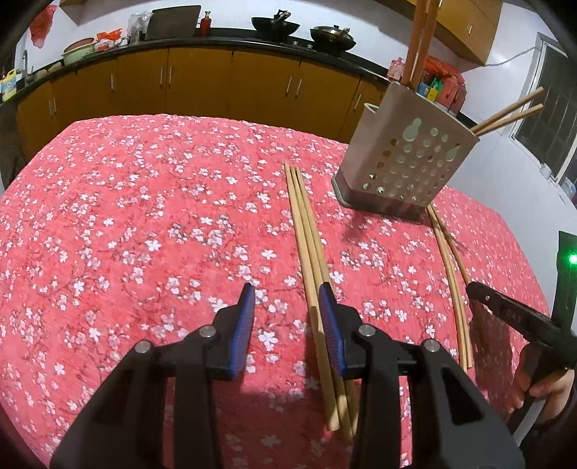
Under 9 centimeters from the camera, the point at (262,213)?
no

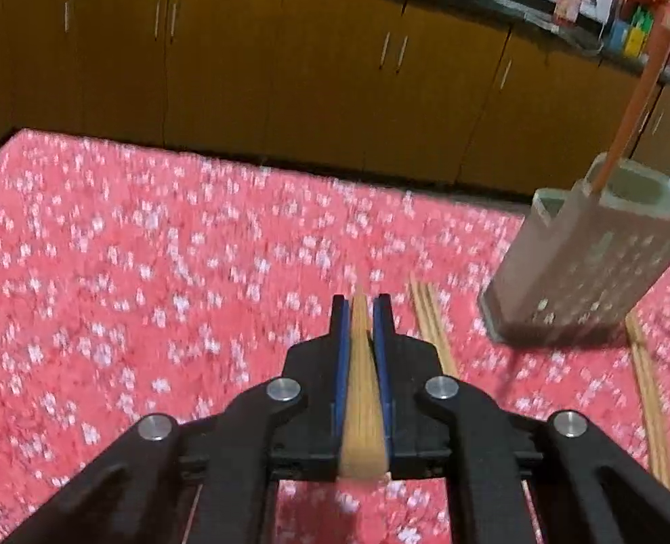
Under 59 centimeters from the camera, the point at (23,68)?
no

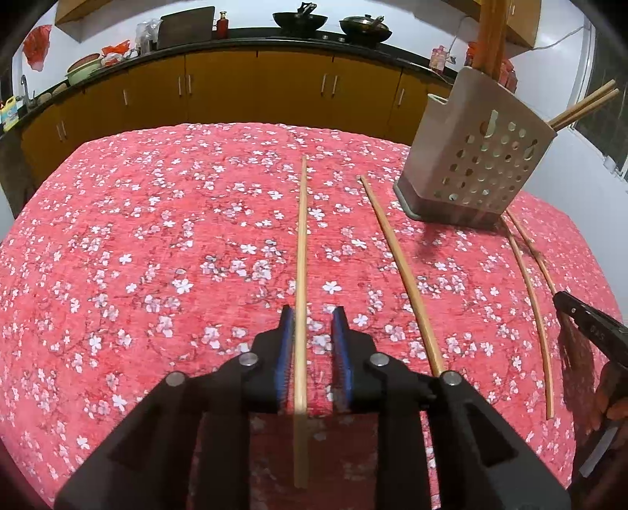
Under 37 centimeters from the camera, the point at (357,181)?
yes

